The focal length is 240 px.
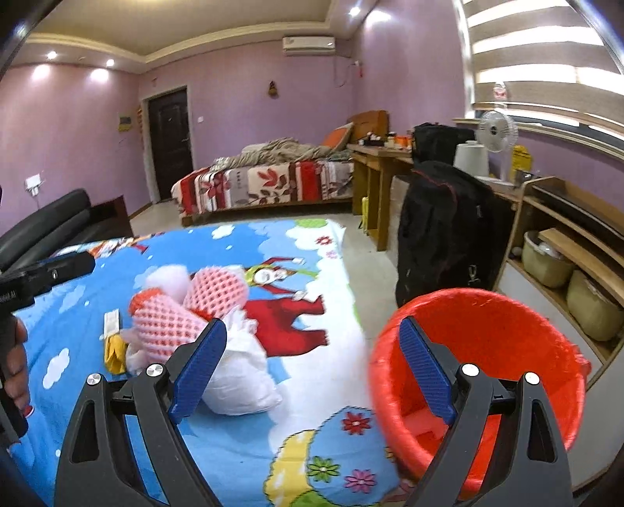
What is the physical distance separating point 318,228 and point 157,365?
0.508m

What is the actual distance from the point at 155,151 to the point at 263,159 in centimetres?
240.7

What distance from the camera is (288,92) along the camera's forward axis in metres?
3.022

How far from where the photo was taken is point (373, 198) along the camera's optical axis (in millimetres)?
1775

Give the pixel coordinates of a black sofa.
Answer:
(43, 230)

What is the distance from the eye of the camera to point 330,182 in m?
2.262

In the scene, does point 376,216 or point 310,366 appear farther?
point 376,216

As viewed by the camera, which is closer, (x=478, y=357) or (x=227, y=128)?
(x=478, y=357)

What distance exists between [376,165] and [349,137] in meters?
1.780

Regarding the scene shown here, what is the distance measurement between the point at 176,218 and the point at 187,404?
10.750ft

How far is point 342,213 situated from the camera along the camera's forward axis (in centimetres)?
246.1

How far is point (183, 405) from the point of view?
0.203 ft

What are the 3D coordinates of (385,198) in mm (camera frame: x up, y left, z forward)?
(391, -470, 1508)

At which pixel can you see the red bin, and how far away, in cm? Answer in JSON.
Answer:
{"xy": [487, 363], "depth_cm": 26.3}

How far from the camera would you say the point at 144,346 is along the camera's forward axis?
17.6cm

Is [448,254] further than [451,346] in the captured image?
Yes

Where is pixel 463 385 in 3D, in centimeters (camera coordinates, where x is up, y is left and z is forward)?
(-4.3, -5.0, 6.1)

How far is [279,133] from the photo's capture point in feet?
10.914

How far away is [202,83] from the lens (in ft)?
9.166
